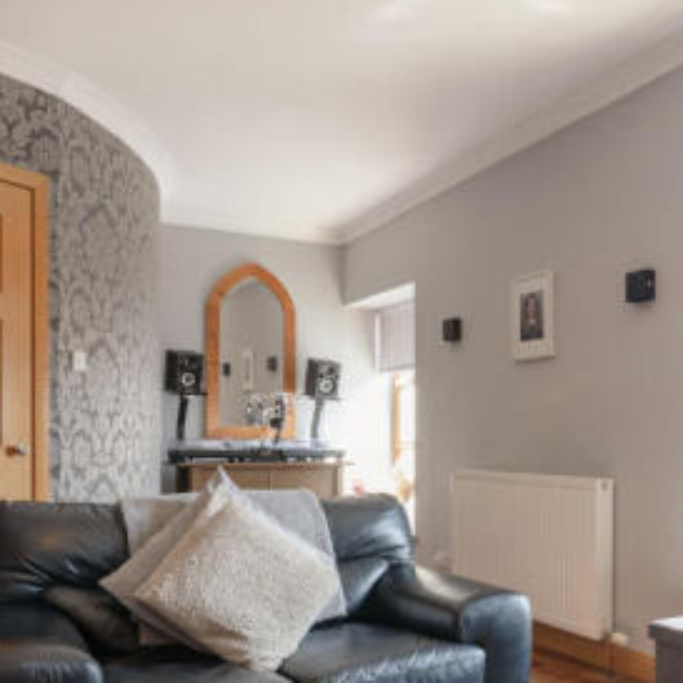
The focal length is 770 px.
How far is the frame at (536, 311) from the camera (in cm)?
366.5
